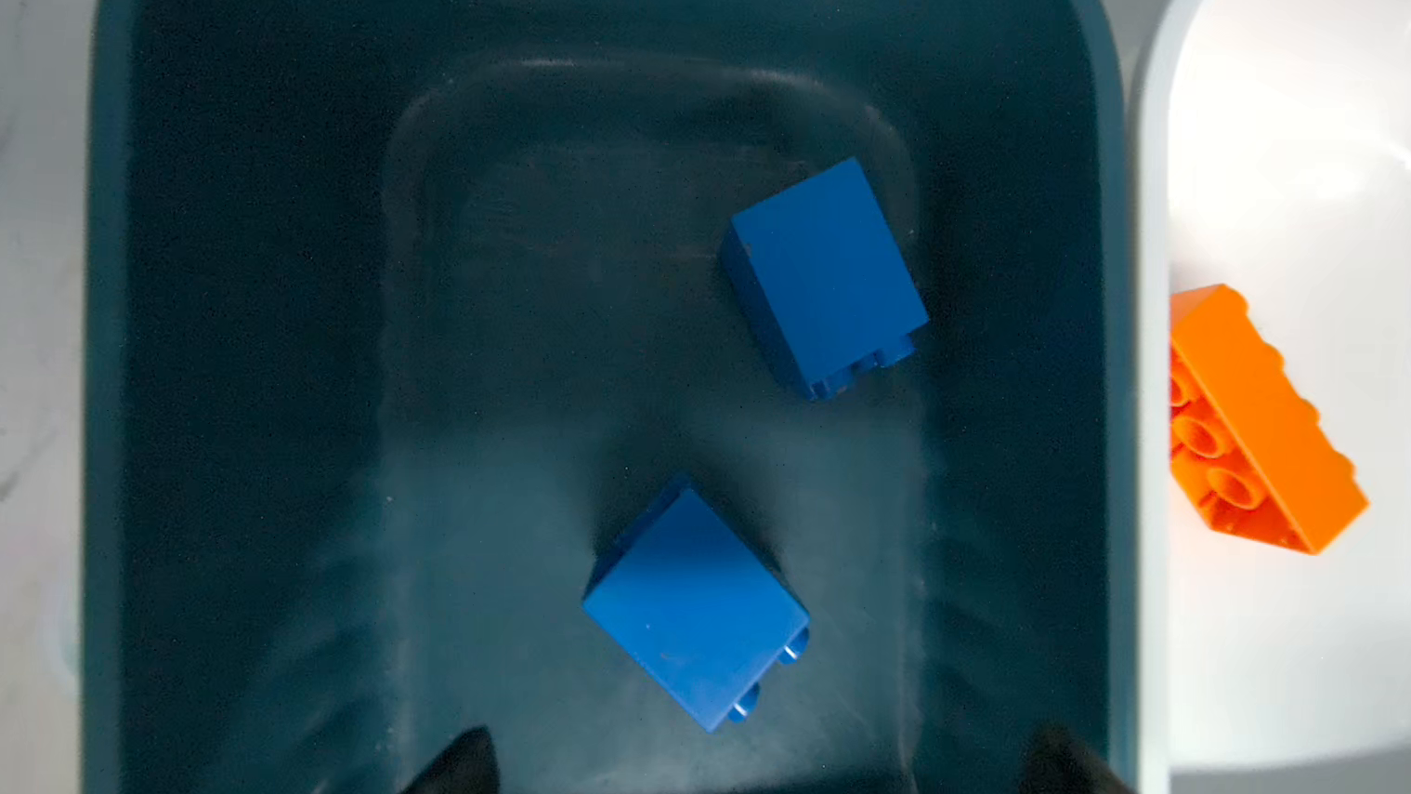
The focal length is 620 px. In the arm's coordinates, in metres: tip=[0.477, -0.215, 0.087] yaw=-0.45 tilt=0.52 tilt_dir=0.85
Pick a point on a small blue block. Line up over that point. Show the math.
Small blue block: at (684, 598)
Spot straight below the gripper: (722, 655)
Error right in the picture: about -0.008 m
Error up in the picture: about 0.012 m
Picture right, in the arm's axes = (cos(yaw), sin(yaw)) = (cos(-0.45), sin(-0.45)) = (0.900, -0.435)
Picture up, in the arm's axes = (-sin(yaw), cos(yaw)) = (0.435, 0.900)
Move = error right * picture right + error up * picture up = -0.008 * (0.900, -0.435) + 0.012 * (0.435, 0.900) = (-0.002, 0.014) m
Target = tip + move = (0.477, -0.215) + (-0.002, 0.014) = (0.475, -0.201) m
Distance to move = sqrt((-0.002)^2 + 0.014^2) = 0.014 m
Lined up before the move (within 0.02 m)? 0.014 < 0.02, so yes
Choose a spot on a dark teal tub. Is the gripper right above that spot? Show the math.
Dark teal tub: at (492, 28)
Spot straight below the gripper: (722, 655)
Error right in the picture: about -0.051 m
Error up in the picture: about 0.131 m
Picture right, in the arm's axes = (cos(yaw), sin(yaw)) = (cos(-0.45), sin(-0.45)) = (0.900, -0.435)
Picture up, in the arm's axes = (-sin(yaw), cos(yaw)) = (0.435, 0.900)
Move = error right * picture right + error up * picture up = -0.051 * (0.900, -0.435) + 0.131 * (0.435, 0.900) = (0.011, 0.140) m
Target = tip + move = (0.477, -0.215) + (0.011, 0.140) = (0.488, -0.075) m
Distance to move = sqrt(0.011^2 + 0.140^2) = 0.140 m
Lined up (within 0.02 m)? 0.140 >= 0.02, so no
